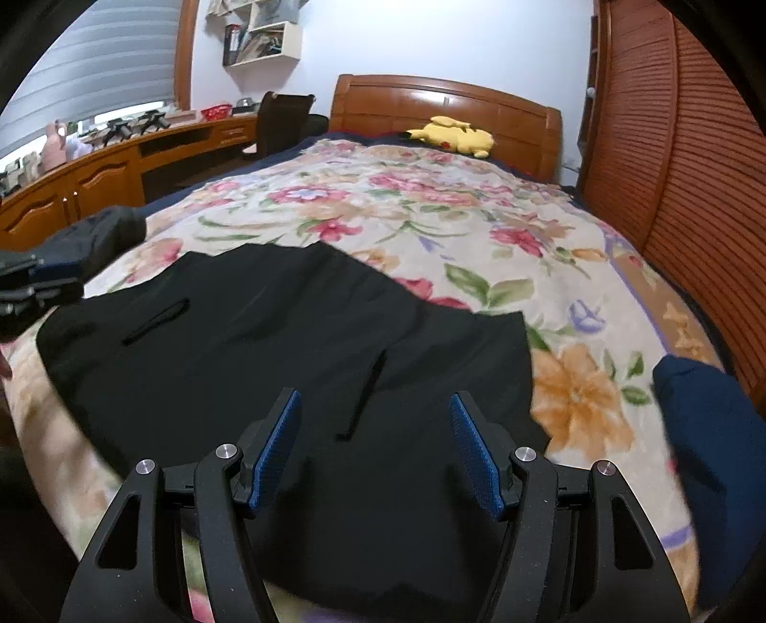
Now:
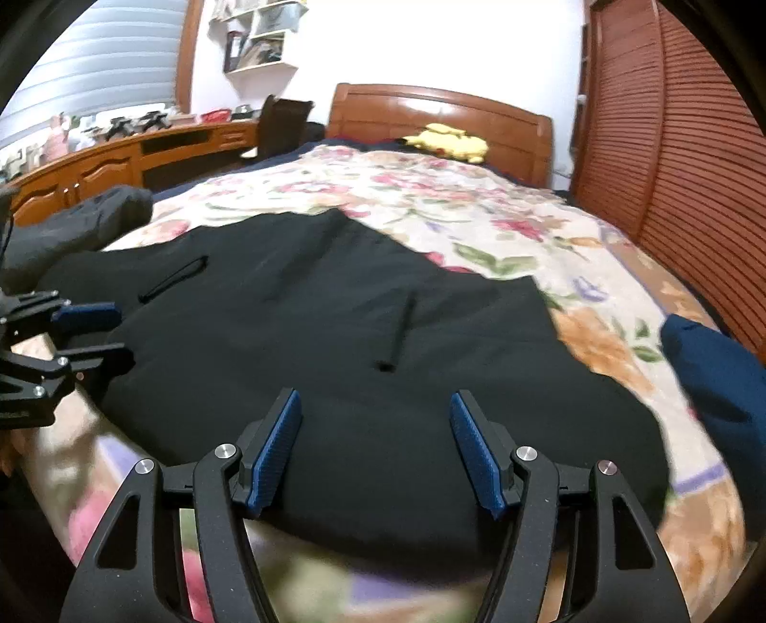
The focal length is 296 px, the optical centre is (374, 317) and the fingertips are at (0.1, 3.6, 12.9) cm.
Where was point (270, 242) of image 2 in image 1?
[249, 285]
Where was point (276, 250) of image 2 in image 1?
[252, 297]
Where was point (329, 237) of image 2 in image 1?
[307, 280]
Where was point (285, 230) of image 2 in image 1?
[264, 269]
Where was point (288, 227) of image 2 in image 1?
[267, 266]
